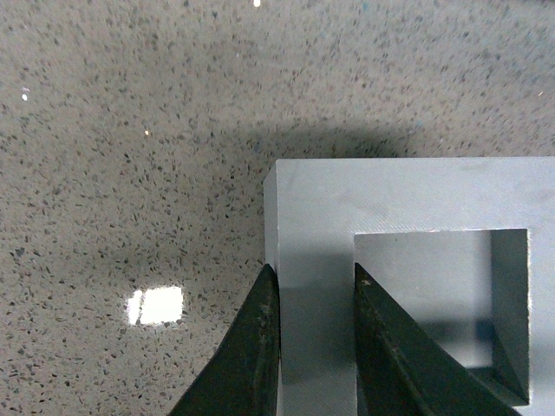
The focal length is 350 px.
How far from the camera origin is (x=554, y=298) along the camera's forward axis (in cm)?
10.3

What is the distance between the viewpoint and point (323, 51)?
0.595ft

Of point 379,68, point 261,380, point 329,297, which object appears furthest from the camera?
point 379,68

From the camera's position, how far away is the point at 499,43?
0.201 metres

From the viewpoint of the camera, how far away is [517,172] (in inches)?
3.91

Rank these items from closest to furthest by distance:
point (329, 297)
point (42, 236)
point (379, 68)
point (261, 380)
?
point (261, 380), point (329, 297), point (42, 236), point (379, 68)

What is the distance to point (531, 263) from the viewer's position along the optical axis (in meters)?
0.102

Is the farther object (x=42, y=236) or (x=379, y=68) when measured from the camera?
(x=379, y=68)

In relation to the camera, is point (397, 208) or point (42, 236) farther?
point (42, 236)

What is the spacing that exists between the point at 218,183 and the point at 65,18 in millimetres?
103

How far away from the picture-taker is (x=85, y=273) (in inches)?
6.31

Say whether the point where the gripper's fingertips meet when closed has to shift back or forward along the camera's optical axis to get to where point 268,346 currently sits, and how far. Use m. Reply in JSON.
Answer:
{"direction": "back", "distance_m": 0.032}

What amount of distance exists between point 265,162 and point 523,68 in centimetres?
16.7

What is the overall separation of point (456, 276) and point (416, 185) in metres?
0.040

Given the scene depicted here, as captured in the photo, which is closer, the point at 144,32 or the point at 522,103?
the point at 144,32

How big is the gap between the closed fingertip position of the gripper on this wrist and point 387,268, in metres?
0.027

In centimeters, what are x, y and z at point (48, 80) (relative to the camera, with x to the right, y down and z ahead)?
(-10.5, -6.1, 15.7)

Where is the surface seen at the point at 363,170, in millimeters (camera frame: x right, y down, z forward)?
(23, -12, 94)

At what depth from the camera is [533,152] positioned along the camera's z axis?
205 millimetres

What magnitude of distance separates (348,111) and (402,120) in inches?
1.26

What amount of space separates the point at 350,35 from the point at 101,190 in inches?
5.91

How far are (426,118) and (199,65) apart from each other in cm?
12.5

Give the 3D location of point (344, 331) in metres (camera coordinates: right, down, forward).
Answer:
(0.018, 0.031, 0.091)

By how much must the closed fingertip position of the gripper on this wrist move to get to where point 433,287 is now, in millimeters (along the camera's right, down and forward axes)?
(41, 6, 12)

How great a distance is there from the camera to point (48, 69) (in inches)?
6.18

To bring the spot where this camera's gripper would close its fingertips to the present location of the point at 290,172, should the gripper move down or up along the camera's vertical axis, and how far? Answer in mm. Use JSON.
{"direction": "up", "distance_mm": 29}

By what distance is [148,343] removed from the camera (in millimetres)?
166
